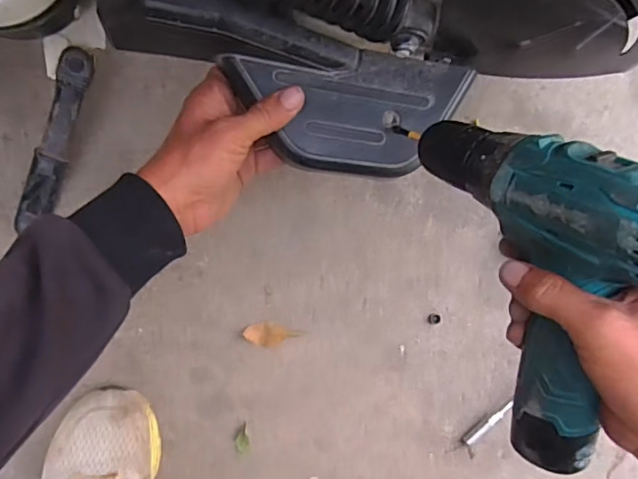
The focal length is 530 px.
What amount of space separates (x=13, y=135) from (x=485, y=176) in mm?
459

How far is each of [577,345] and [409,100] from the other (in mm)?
218

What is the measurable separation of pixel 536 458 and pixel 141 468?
0.364 metres

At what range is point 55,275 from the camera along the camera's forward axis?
0.297 meters

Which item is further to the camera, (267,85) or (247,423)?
(247,423)

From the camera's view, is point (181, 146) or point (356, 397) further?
point (356, 397)

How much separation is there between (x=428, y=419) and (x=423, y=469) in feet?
0.192

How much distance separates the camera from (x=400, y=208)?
0.608 metres

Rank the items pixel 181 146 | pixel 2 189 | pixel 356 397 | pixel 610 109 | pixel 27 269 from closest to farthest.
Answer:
pixel 27 269
pixel 181 146
pixel 2 189
pixel 356 397
pixel 610 109

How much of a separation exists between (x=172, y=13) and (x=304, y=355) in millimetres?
376

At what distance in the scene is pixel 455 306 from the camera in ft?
2.023

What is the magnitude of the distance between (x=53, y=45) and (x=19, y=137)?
0.130 m

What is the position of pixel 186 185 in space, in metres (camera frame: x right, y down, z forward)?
(-0.090, -0.036, 0.355)

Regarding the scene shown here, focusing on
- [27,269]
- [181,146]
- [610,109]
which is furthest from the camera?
[610,109]

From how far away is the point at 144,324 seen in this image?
21.50 inches

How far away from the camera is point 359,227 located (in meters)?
0.596

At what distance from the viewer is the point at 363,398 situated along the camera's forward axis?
593mm

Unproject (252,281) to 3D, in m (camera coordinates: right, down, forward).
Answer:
(-0.073, 0.047, 0.573)

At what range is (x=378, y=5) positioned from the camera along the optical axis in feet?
1.059

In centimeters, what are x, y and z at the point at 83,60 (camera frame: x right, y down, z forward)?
(-20.0, -15.1, 44.6)

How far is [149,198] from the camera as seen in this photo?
0.348 metres

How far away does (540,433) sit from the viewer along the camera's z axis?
32.6 cm

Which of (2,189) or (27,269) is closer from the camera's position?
(27,269)
